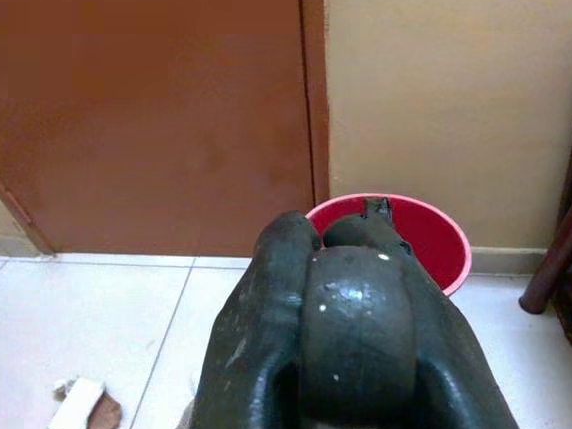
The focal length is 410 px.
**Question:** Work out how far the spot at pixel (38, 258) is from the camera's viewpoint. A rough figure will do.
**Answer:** 1.19 m

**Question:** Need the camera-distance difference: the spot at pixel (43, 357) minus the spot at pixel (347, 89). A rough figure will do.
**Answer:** 0.21 m

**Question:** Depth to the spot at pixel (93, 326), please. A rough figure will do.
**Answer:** 1.00 m

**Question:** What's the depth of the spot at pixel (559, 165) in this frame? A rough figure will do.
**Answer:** 0.78 m

